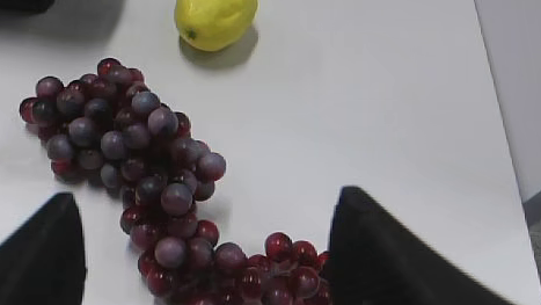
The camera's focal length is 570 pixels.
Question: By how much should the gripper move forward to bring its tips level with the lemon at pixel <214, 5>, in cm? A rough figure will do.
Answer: 30 cm

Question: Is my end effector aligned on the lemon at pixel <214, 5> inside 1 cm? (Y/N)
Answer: N

